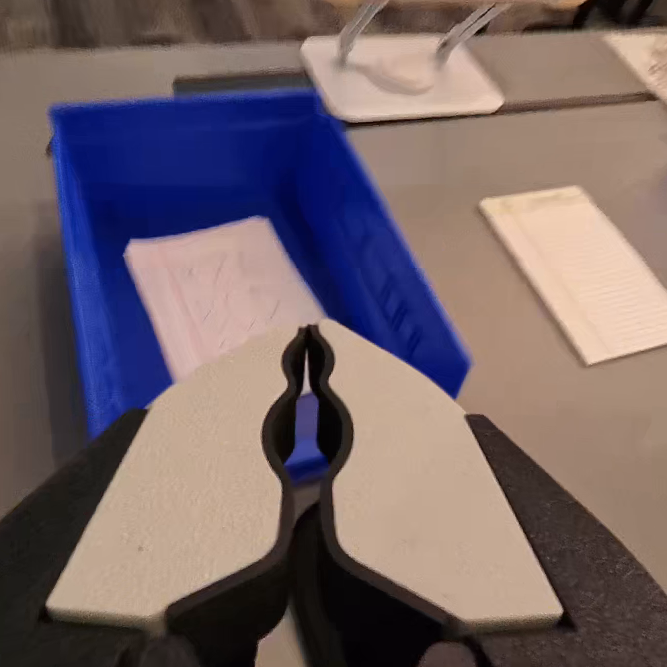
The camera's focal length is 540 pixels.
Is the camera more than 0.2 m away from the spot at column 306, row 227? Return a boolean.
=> True
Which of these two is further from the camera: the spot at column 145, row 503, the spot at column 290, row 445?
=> The spot at column 290, row 445
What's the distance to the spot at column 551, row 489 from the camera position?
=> 0.082 m
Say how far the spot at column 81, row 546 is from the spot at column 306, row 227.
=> 0.457 m
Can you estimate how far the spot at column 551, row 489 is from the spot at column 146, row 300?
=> 0.396 m
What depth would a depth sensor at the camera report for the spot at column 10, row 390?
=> 0.371 m
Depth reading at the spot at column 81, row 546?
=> 0.068 m
